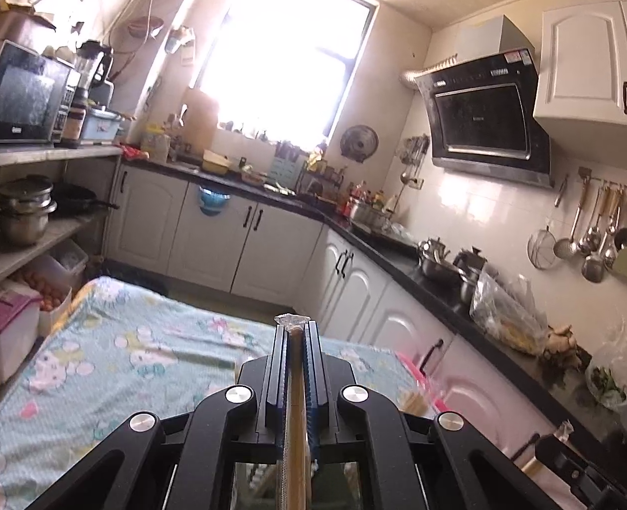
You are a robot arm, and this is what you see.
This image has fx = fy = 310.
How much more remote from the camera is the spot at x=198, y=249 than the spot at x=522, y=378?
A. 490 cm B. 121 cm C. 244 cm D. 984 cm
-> B. 121 cm
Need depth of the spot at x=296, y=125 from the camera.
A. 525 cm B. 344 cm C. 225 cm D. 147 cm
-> C. 225 cm
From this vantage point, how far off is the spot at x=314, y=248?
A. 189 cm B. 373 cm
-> A. 189 cm
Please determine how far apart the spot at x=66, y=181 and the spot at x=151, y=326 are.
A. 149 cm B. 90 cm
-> A. 149 cm
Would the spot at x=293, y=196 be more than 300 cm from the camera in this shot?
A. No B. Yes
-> A. No
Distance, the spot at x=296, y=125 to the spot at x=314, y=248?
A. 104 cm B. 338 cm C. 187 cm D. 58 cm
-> A. 104 cm
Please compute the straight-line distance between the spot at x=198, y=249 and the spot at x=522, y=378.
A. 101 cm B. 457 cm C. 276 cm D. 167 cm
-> D. 167 cm
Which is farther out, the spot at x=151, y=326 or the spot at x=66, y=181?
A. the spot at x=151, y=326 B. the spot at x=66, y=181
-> B. the spot at x=66, y=181
